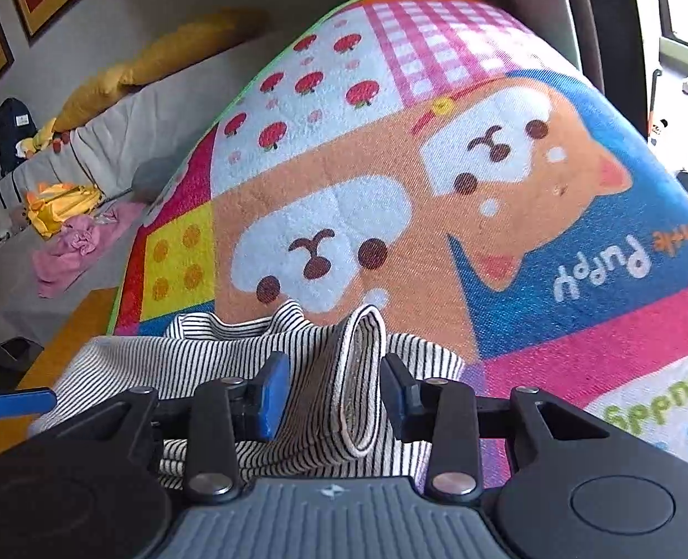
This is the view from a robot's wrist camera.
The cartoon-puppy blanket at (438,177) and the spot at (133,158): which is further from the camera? the spot at (133,158)
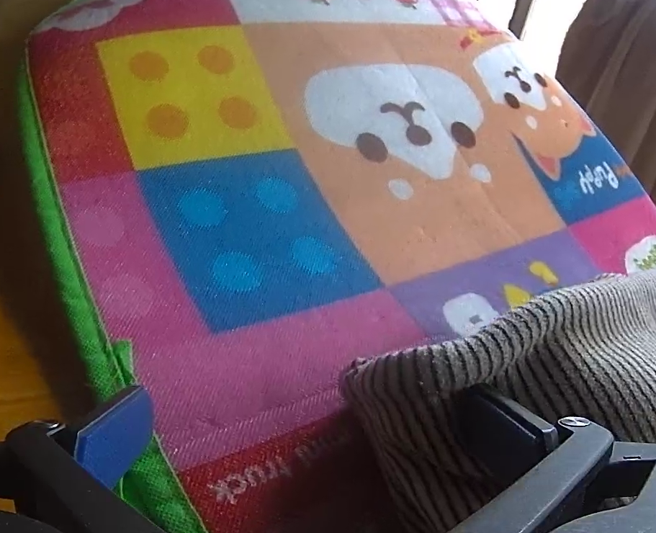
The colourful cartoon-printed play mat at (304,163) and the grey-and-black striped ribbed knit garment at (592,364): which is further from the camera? the colourful cartoon-printed play mat
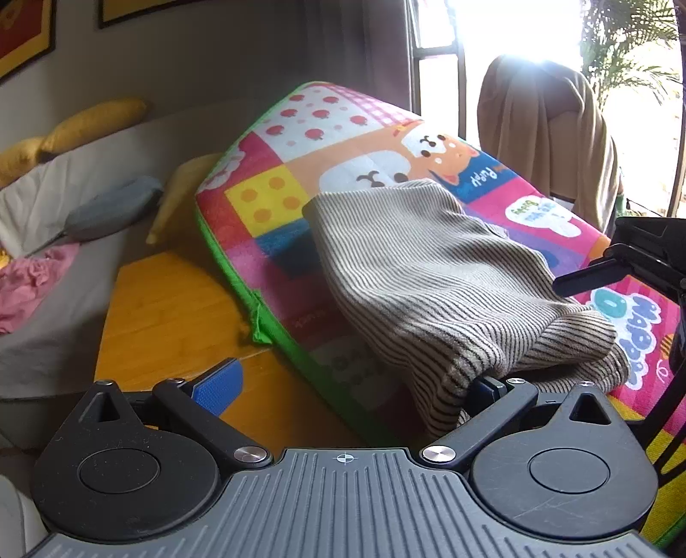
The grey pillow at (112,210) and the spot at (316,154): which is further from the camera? the grey pillow at (112,210)
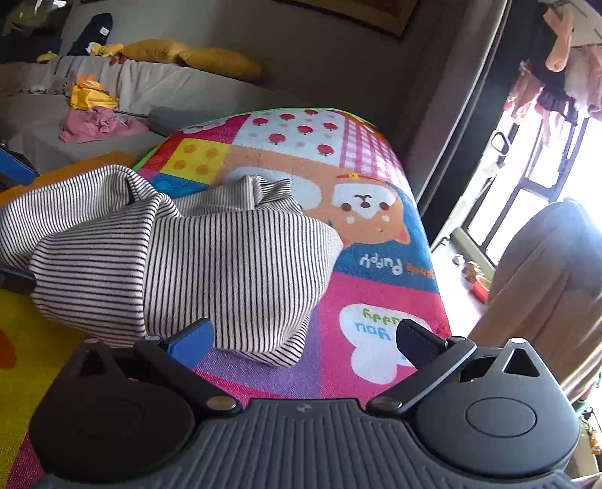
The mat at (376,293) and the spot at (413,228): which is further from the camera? the spot at (413,228)
